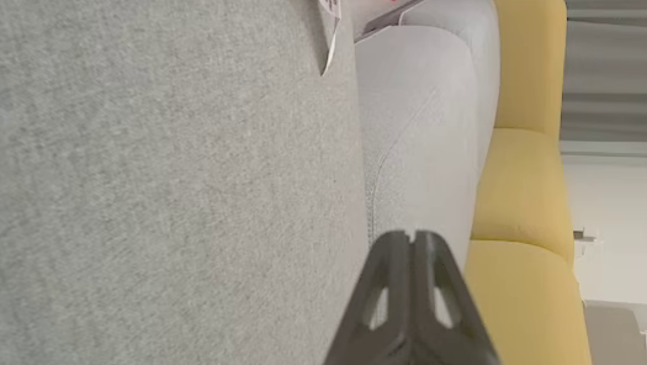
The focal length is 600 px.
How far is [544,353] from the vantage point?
1234mm

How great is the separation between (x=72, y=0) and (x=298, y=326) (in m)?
0.176

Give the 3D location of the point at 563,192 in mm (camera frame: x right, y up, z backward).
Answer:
(892, -37, -2145)

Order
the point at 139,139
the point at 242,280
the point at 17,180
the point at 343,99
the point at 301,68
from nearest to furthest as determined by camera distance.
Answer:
the point at 17,180, the point at 139,139, the point at 242,280, the point at 301,68, the point at 343,99

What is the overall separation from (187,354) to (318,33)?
17.3cm

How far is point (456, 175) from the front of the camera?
106.7 cm

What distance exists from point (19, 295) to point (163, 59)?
3.01 inches

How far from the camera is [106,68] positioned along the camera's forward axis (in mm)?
161

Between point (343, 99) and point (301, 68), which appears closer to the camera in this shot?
point (301, 68)

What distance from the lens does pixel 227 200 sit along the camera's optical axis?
217mm

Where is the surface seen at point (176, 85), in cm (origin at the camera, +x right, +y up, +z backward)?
(-4.3, 2.9, -18.8)

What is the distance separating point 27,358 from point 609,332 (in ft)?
6.380

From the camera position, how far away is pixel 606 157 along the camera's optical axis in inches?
131.44

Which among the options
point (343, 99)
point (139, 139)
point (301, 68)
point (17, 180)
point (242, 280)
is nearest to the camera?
point (17, 180)

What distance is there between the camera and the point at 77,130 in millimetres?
152

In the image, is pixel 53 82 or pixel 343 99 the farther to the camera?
pixel 343 99

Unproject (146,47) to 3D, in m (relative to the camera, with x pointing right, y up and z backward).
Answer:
(-0.048, 0.037, -0.175)

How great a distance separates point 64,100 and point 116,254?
42mm

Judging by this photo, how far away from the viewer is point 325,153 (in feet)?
1.030

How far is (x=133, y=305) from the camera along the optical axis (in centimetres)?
17.3

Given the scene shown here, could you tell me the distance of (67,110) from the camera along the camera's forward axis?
0.149 meters

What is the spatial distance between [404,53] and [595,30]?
2.765 m
